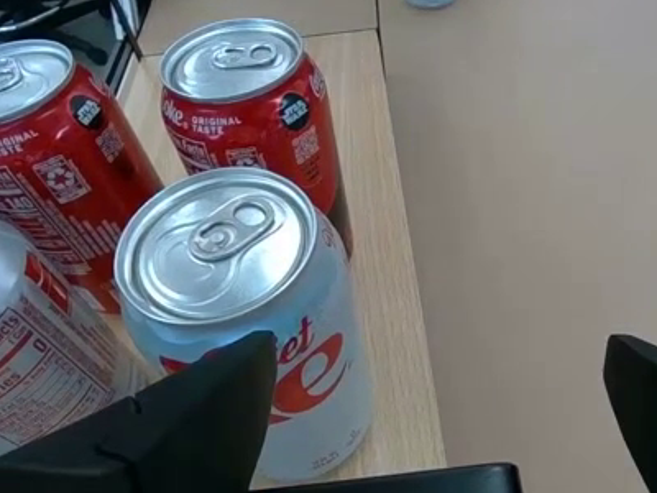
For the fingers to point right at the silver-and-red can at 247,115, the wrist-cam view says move up.
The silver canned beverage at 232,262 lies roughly 6.9 cm from the fingertips.
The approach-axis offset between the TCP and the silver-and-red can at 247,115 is 11.3 cm.
